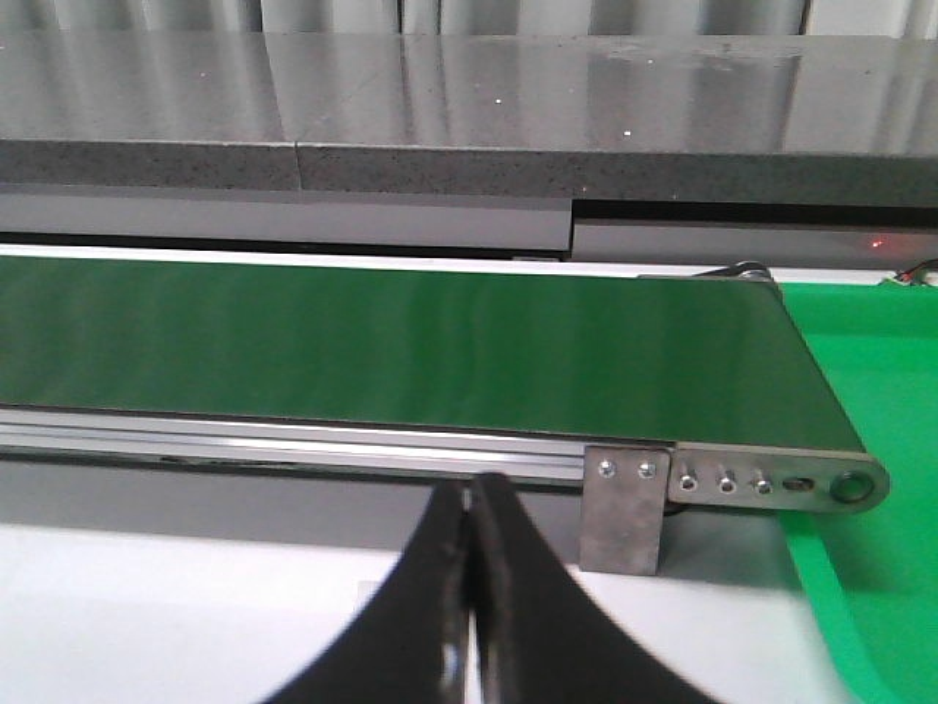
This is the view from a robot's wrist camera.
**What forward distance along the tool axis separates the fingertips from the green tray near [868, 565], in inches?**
6.2 in

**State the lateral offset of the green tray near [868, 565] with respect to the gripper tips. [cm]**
right 17.2 cm

